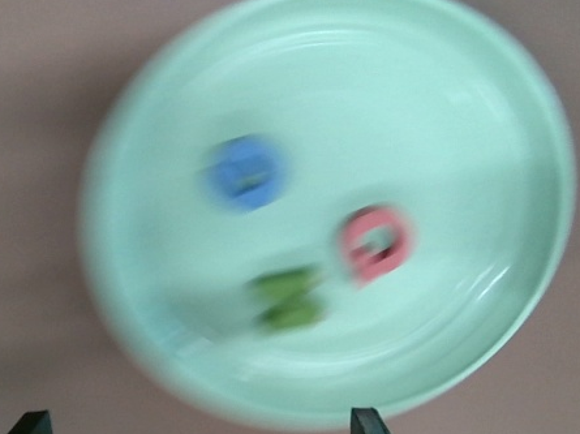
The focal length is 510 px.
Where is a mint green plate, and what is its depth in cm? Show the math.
Pixel: (392, 98)
Edge pixels: (81, 205), (572, 205)
Apparent size = 572 − 81 = 491 px
Real size ≈ 20.7 cm
Distance = focal length × real size / apparent size = 510 × 20.7 / 491 = 21.5 cm
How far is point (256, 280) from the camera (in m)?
0.240
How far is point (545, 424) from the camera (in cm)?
27.8
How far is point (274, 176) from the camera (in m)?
0.216
